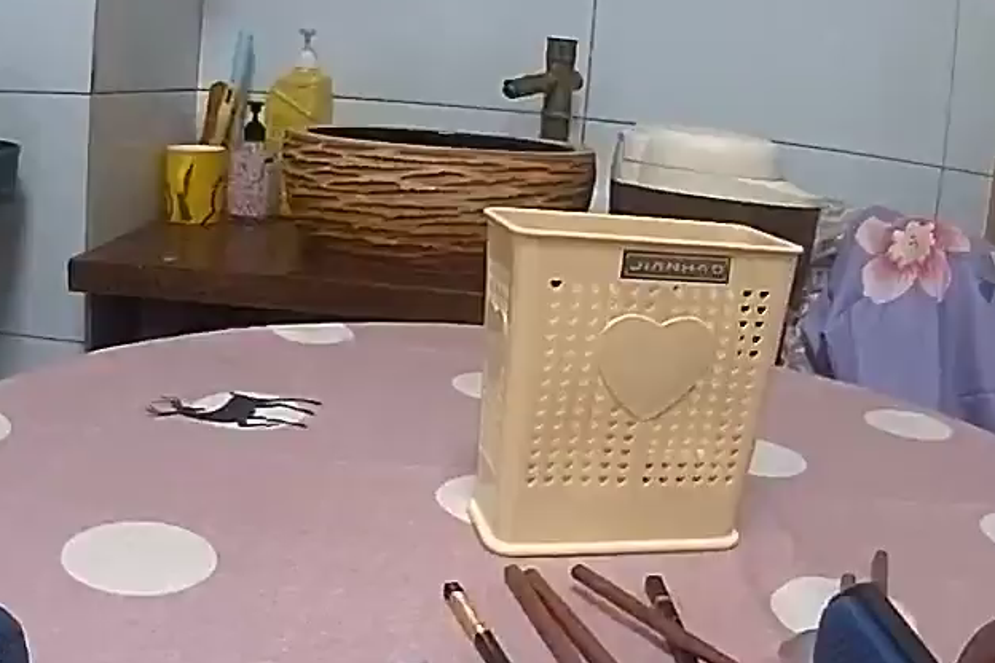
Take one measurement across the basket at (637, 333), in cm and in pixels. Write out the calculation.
True span ≈ 13.5 cm
Edge pixels: (483, 380), (762, 399)
Span in the image = √((762 - 483)² + (399 - 380)²) = 280 px
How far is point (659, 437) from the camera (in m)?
0.45
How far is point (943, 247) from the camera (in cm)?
96.9
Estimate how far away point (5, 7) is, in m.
1.05
